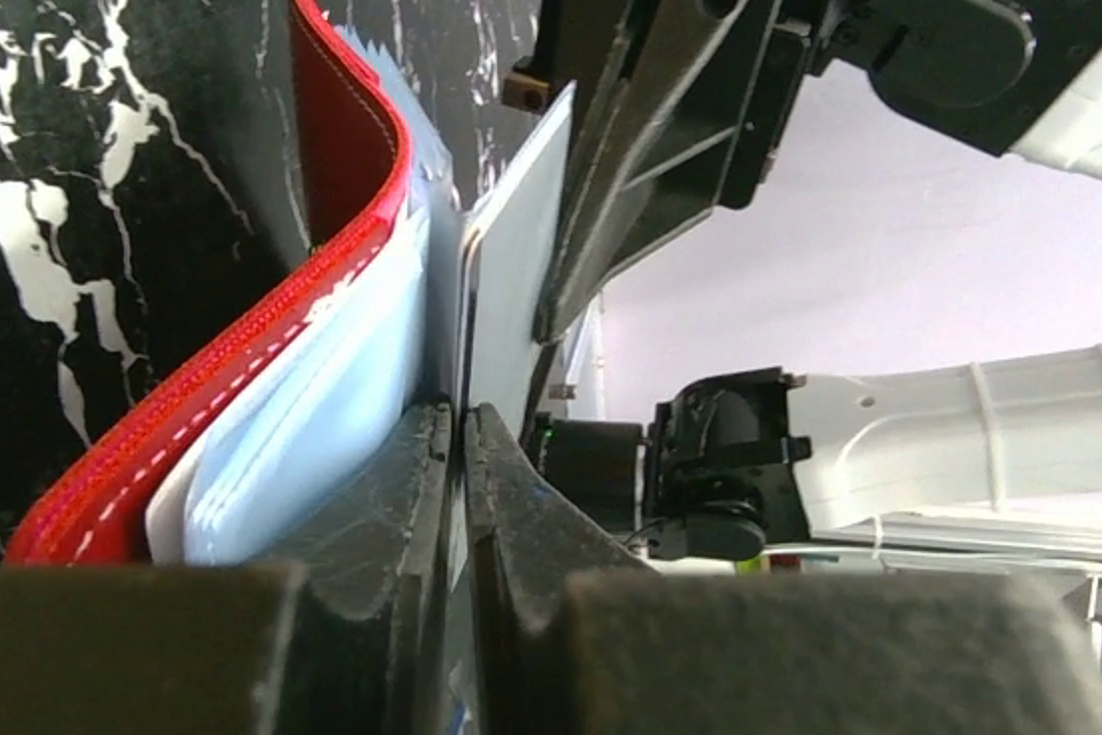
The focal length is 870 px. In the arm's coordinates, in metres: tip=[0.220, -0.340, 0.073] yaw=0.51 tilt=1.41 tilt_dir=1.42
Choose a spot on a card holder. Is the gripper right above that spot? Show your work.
Card holder: pixel (82, 528)
Going straight down, the gripper lands at: (145, 404)
Gap right in the picture ≈ -0.073 m
Gap up in the picture ≈ -0.005 m
Picture right, in the arm's axes = (cos(yaw), sin(yaw)) = (cos(0.51), sin(0.51)) = (0.873, 0.488)
Picture up, in the arm's axes = (-sin(yaw), cos(yaw)) = (-0.488, 0.873)
Move = gap right × picture right + gap up × picture up = -0.073 × (0.873, 0.488) + (-0.005) × (-0.488, 0.873) = (-0.061, -0.040) m
New position = tip + move = (0.220, -0.340) + (-0.061, -0.040) = (0.159, -0.380) m
Distance to move = √((-0.061)² + (-0.040)²) = 0.073 m
Lined up (within 0.02 m)? 0.073 ≥ 0.02, so no
